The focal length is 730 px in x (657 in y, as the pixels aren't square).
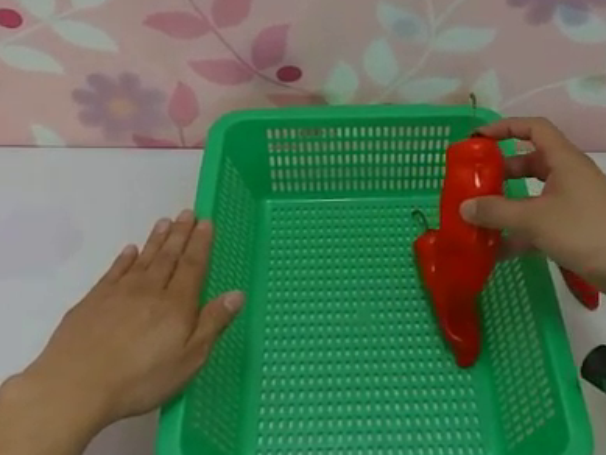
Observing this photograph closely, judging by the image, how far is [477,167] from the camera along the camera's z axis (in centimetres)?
50.3

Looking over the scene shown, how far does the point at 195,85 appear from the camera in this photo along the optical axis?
0.698 m

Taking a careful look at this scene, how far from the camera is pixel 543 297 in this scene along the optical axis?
52.5 cm

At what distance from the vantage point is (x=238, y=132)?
0.655 metres

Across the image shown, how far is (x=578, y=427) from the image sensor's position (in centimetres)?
47.3

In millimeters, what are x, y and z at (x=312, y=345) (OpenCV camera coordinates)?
(9, 103, 622)

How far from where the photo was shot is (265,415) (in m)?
0.593

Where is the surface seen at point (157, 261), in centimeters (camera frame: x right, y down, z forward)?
(-10.3, 2.5, 54.5)

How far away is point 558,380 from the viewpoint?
19.09 inches

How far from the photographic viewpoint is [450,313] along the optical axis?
1.932 ft

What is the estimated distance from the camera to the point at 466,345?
59.8cm

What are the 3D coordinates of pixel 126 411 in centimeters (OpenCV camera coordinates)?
(-9.9, 11.3, 45.3)
